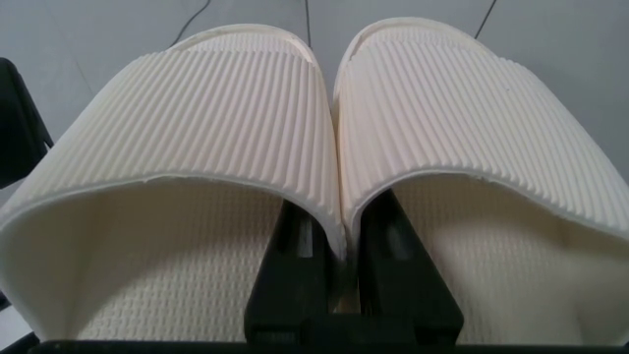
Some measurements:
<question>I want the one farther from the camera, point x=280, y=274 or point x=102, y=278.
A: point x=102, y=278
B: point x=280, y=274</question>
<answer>A: point x=102, y=278</answer>
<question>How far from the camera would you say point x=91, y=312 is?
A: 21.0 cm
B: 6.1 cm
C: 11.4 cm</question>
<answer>C: 11.4 cm</answer>
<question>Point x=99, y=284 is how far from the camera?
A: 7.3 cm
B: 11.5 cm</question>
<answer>B: 11.5 cm</answer>
